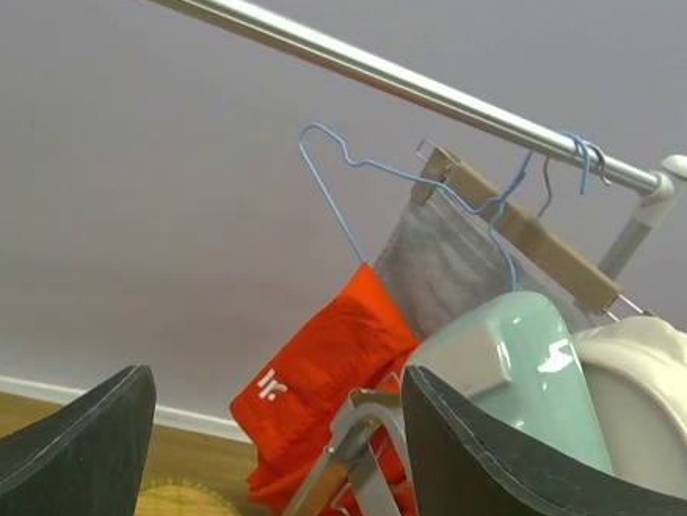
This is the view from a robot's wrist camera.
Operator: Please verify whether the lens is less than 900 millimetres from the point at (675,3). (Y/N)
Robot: Y
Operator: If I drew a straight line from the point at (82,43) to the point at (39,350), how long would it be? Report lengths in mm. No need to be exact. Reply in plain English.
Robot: From the point at (82,43) to the point at (39,350) it is 390 millimetres.
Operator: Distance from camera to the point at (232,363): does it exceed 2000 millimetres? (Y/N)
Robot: N
